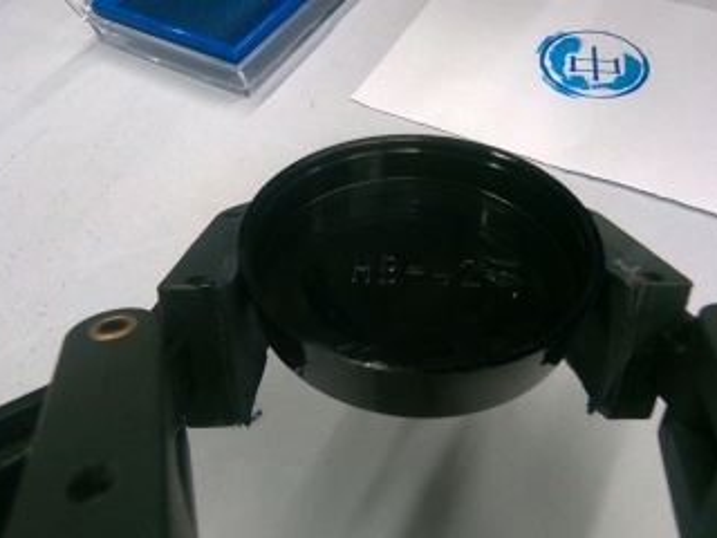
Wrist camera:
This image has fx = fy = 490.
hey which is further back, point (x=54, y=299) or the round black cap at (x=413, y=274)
point (x=54, y=299)

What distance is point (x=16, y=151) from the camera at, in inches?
around 8 inches

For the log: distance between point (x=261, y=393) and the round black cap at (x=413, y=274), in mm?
around 69 millimetres

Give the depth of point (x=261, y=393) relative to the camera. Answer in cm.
around 13 centimetres

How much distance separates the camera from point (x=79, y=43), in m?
around 0.23 metres

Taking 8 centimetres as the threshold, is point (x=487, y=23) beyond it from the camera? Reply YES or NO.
YES

